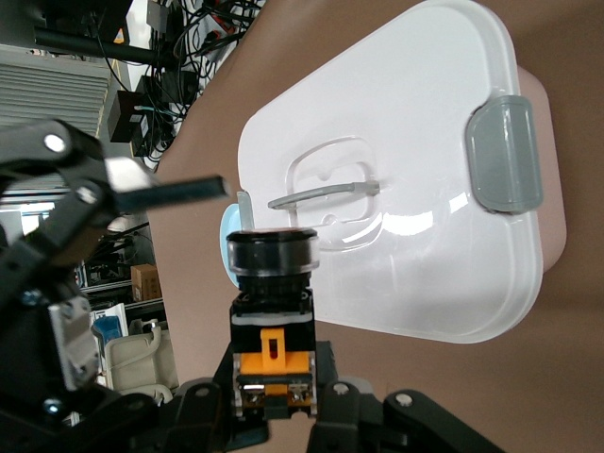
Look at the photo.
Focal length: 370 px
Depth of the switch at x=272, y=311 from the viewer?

Approx. 13 cm.

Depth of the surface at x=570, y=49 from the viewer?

Approx. 31 cm.

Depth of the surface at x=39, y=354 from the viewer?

Approx. 16 cm.

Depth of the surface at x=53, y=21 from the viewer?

Approx. 89 cm.

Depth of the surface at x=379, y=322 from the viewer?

Approx. 31 cm.

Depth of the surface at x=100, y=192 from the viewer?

Approx. 16 cm.

